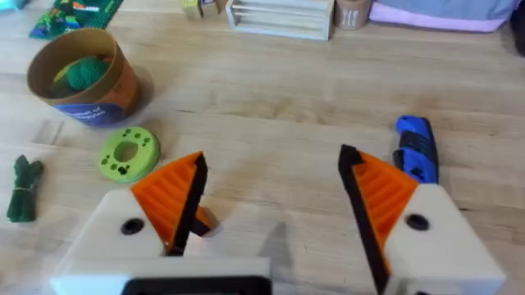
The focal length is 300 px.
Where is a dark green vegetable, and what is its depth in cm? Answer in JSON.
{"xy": [25, 188], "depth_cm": 44.8}
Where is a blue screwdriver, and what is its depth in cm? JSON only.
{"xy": [414, 149], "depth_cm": 38.9}
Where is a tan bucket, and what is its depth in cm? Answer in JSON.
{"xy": [102, 102], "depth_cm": 44.5}
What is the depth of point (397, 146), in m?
0.43
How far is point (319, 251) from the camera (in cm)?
37.9
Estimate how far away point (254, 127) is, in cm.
47.2
